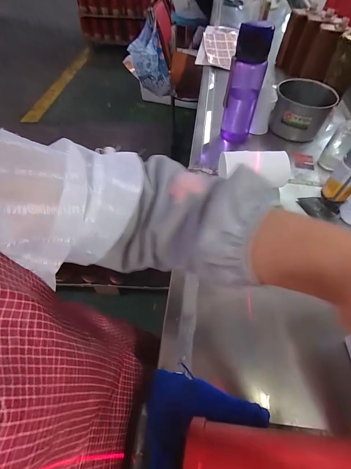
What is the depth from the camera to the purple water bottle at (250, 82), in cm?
56.7
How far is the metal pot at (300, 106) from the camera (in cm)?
62.5
